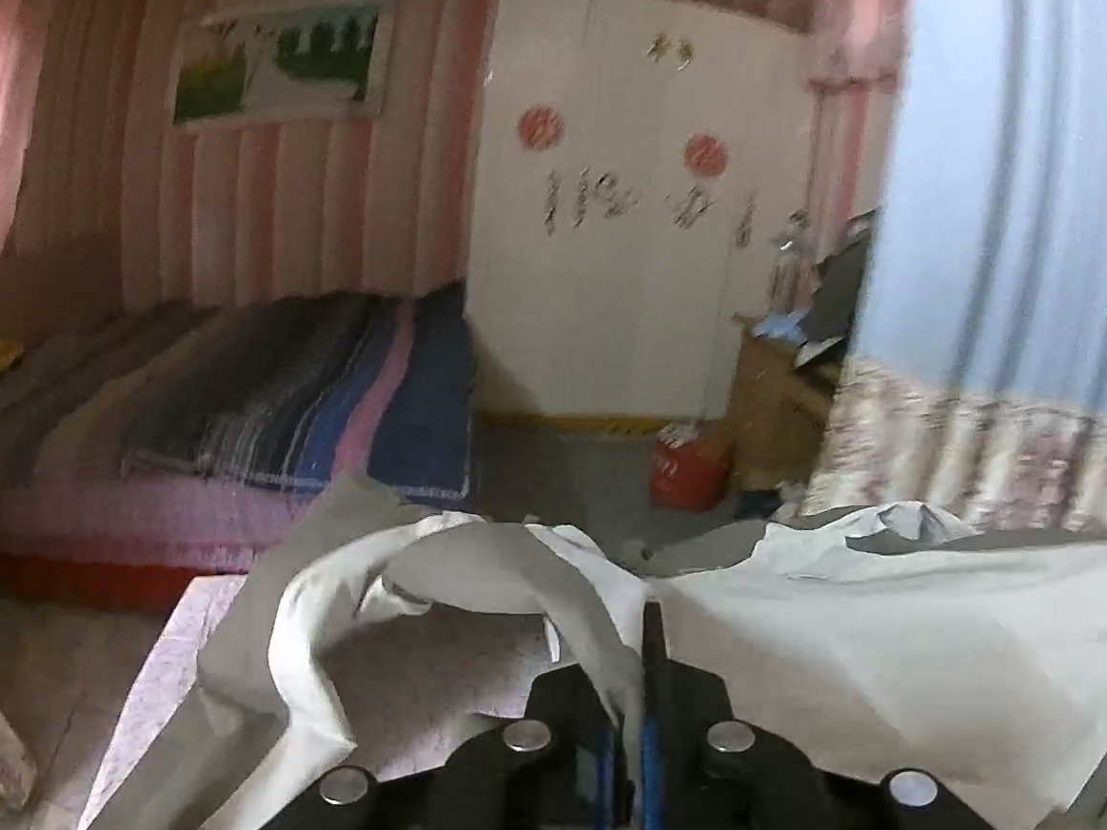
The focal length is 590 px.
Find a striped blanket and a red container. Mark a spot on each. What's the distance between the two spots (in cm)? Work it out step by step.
Striped blanket: pixel (274, 409), depth ~ 136.6 cm
Red container: pixel (688, 466), depth ~ 226.8 cm
Difference across the image ~ 118.9 cm
Depth difference = 226.8 - 136.6 = 90.2 cm
Straight-line distance = sqrt(difference across the image**2 + depth difference**2) = sqrt(118.9**2 + 90.2**2) = 149.2 cm
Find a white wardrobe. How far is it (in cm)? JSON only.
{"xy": [626, 247], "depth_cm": 255.0}
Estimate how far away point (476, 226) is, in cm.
235.9
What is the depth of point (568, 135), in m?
2.261
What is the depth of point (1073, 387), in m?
0.699
